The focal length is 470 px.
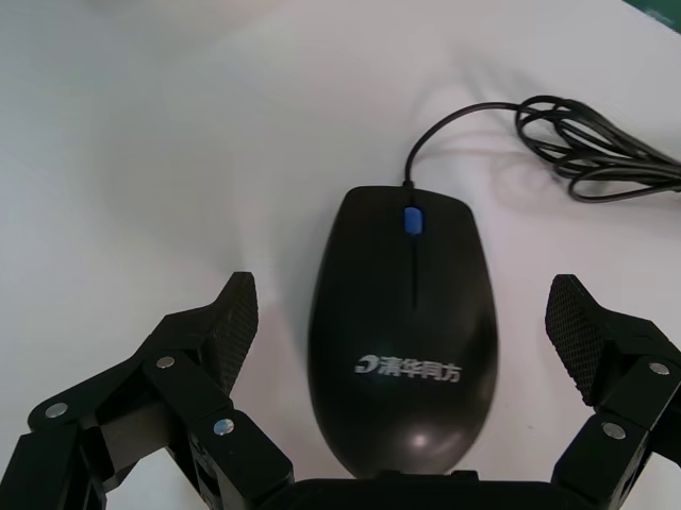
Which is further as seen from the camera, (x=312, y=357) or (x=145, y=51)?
(x=145, y=51)

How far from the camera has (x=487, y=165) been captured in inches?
9.17

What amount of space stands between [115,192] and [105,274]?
0.128 ft

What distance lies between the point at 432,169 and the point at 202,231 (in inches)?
4.41

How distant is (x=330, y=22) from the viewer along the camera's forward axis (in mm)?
274

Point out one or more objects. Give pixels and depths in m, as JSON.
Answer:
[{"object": "black mouse", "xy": [404, 330], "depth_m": 0.152}]

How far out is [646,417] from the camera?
7.9 centimetres

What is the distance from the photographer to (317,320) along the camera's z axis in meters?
0.17

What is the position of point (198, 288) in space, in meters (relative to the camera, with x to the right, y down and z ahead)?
(-0.056, 0.013, 0.189)

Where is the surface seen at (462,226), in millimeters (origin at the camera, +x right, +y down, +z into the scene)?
(49, -11, 184)

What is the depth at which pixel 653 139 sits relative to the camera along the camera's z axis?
24.5cm

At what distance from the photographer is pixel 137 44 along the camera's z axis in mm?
251

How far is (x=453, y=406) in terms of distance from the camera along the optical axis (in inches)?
5.63

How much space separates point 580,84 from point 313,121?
16.0 centimetres

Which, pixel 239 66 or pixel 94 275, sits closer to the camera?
pixel 94 275

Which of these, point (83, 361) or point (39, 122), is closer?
point (83, 361)

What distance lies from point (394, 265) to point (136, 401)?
0.314 feet

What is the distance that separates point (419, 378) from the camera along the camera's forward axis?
5.69 inches
